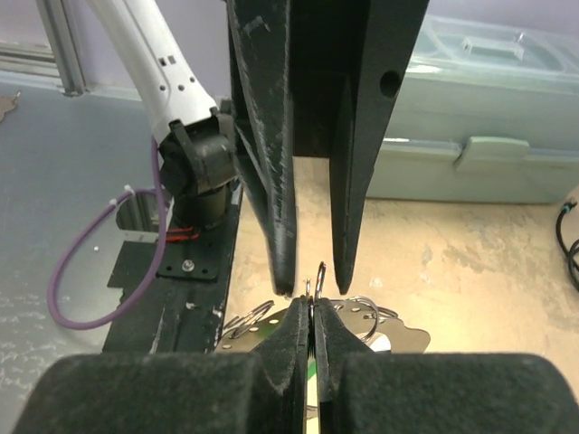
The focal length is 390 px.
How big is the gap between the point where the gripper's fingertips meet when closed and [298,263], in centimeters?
35.0

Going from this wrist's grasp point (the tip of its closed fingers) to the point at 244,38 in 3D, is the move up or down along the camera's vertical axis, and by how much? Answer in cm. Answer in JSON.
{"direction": "up", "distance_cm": 8.7}

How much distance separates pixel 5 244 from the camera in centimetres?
46.7

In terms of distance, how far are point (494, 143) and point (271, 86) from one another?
17.89 inches

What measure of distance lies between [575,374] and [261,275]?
1.268ft

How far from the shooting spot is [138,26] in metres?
0.398

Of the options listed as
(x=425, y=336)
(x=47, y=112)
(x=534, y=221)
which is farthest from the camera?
(x=47, y=112)

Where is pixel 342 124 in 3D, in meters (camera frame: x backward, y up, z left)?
(-0.157, 0.037, -0.021)

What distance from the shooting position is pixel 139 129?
0.637 m

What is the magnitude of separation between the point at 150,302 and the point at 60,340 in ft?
0.290

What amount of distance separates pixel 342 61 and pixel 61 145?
22.10 inches

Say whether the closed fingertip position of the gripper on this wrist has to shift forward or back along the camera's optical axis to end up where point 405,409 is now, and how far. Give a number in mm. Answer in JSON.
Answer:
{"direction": "back", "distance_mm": 117}

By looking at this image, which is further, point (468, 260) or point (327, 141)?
point (468, 260)

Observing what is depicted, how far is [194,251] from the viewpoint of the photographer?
19.05 inches

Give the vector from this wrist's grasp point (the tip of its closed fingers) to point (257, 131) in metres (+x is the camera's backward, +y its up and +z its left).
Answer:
(0.007, 0.058, 0.020)

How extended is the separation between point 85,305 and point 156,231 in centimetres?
11.8

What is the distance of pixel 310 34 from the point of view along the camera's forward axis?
150 mm

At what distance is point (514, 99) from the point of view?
474 mm

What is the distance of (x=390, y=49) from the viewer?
5.30 inches

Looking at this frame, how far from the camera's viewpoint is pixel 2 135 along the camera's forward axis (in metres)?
0.593

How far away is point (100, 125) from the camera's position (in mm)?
635

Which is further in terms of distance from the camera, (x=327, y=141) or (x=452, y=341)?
(x=452, y=341)

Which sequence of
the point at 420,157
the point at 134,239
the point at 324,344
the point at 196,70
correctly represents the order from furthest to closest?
1. the point at 196,70
2. the point at 420,157
3. the point at 134,239
4. the point at 324,344

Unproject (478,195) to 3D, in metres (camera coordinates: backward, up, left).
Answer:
(-0.594, 0.033, -0.295)

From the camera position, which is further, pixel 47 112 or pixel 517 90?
pixel 47 112

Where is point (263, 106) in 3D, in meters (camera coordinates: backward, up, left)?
(-0.138, 0.038, 0.009)

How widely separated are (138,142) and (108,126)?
64mm
